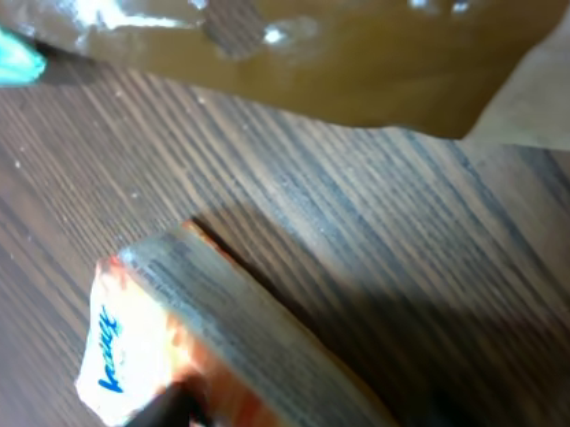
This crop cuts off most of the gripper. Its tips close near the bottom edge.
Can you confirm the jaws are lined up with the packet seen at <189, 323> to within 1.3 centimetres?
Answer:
no
